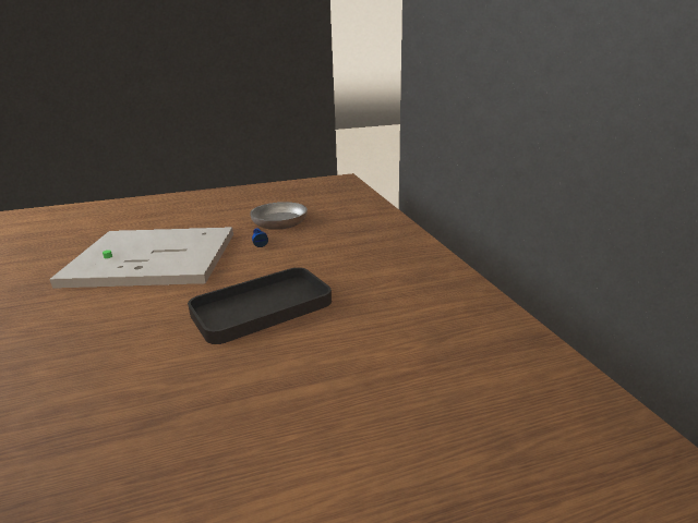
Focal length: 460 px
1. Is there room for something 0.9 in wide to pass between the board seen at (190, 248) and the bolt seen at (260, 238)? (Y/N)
Y
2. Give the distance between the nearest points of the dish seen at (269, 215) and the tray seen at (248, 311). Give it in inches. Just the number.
6.4
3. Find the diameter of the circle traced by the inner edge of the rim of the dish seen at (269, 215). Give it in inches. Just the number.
3.4
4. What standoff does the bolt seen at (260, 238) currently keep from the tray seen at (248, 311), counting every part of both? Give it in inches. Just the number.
4.5
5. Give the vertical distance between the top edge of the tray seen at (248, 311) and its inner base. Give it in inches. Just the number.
0.5
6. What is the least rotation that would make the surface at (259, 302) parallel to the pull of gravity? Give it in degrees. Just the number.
90
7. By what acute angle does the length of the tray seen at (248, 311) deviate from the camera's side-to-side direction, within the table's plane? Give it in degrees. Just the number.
33
